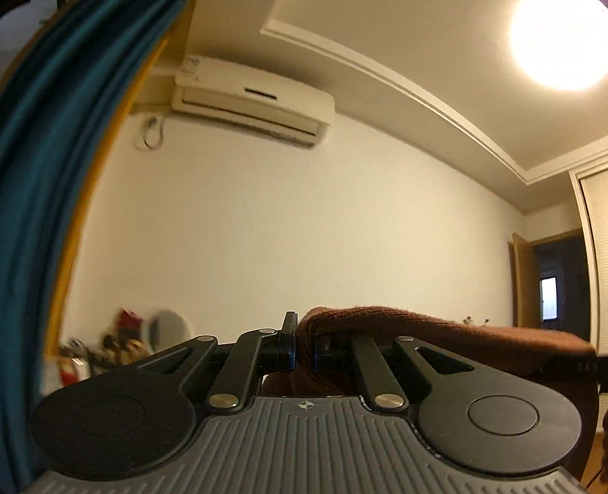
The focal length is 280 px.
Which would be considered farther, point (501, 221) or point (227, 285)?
point (501, 221)

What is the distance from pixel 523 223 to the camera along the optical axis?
2378mm

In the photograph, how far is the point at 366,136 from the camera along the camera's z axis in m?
1.624

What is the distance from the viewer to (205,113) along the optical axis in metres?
1.190

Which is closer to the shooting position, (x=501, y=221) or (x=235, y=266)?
(x=235, y=266)

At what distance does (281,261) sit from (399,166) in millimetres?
1011

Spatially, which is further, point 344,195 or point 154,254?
point 344,195

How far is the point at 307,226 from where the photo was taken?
1.364m

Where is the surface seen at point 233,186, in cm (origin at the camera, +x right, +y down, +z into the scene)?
(-31.4, -32.7, 124.7)

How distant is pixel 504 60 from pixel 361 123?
1035 millimetres

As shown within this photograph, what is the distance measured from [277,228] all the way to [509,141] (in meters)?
1.926

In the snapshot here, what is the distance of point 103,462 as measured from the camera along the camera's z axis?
0.115 ft

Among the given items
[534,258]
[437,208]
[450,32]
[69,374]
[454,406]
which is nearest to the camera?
[454,406]

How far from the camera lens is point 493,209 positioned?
211.1 centimetres

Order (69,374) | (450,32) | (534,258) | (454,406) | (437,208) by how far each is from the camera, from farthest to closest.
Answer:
(534,258)
(437,208)
(450,32)
(69,374)
(454,406)

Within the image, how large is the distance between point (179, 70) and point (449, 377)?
4.764 ft

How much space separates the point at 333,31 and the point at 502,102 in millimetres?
1188

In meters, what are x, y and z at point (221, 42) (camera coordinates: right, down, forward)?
(-0.407, -1.081, 1.097)

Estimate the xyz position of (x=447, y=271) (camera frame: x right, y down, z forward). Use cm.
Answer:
(93.9, 8.2, 170.5)

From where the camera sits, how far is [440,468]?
3.9 centimetres

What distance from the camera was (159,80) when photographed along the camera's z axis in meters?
1.115

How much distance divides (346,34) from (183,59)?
857 millimetres

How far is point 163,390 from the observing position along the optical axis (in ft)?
0.208
